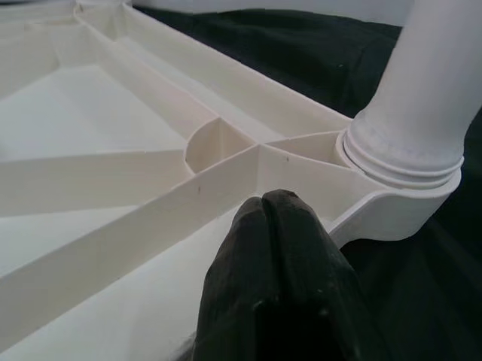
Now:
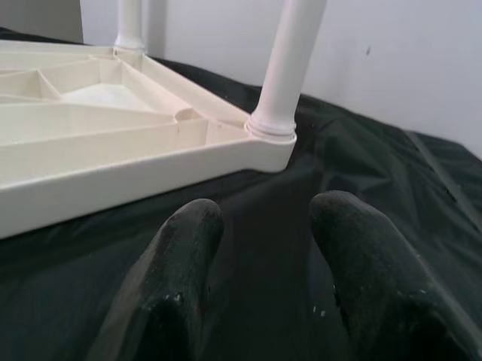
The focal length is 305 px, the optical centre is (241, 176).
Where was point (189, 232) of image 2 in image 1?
on the gripper
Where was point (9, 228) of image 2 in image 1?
out of view
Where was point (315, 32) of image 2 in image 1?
out of view
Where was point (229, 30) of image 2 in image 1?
out of view
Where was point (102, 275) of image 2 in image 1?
out of view
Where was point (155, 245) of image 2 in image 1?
on the gripper
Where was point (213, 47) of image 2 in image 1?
out of view
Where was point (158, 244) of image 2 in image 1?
on the gripper
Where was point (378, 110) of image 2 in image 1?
out of view
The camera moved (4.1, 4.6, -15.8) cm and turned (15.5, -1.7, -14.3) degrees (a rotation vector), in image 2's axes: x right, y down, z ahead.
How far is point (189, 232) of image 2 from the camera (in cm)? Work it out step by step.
Match in image 1: it moves with the camera, so can't triangulate
Estimated depth ≈ 7.4 cm
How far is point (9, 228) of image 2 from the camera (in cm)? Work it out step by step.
Match in image 1: out of view, so can't triangulate
Estimated depth ≈ 14.9 cm
